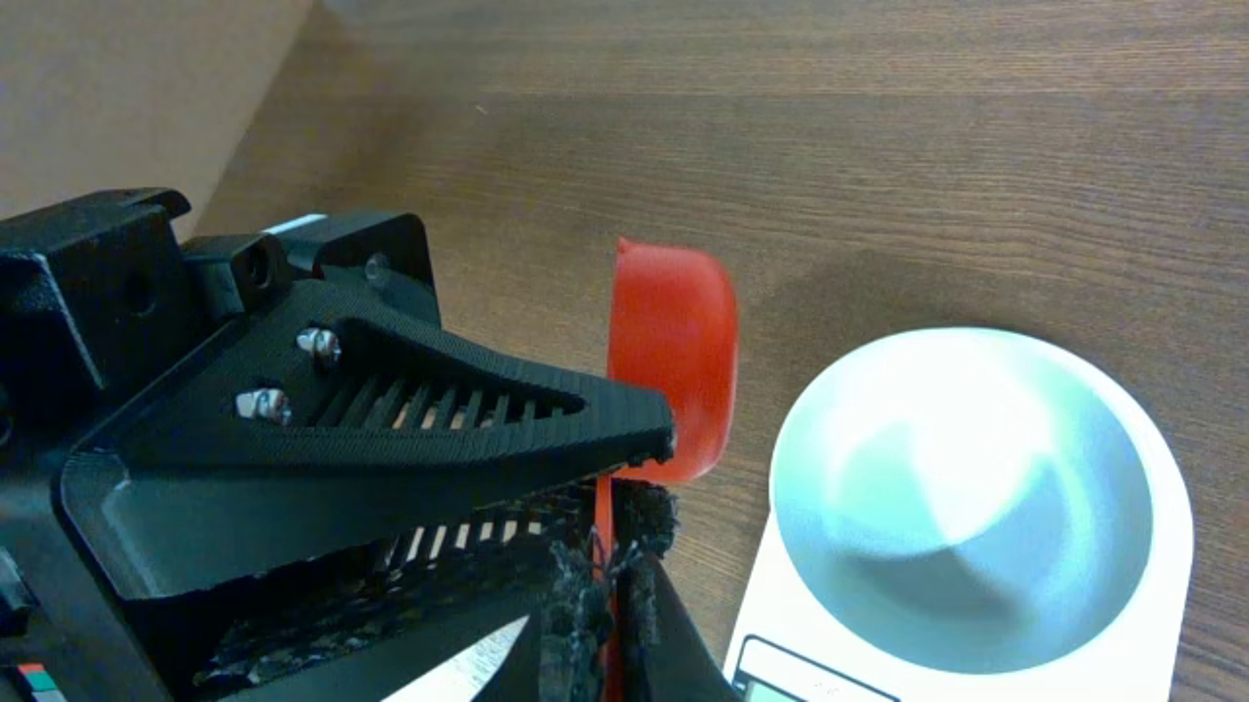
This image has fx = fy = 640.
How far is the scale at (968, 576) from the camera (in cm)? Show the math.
Physical span ≈ 15.2 cm
Edges: (769, 514), (1191, 514)
Span in pixels = 1191 - 769 = 422 px
Depth = focal length × physical span / span in pixels = 640 × 15.2 / 422 = 23.1 cm
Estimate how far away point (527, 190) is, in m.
0.499
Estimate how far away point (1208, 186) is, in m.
0.289
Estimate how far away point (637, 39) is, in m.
0.501
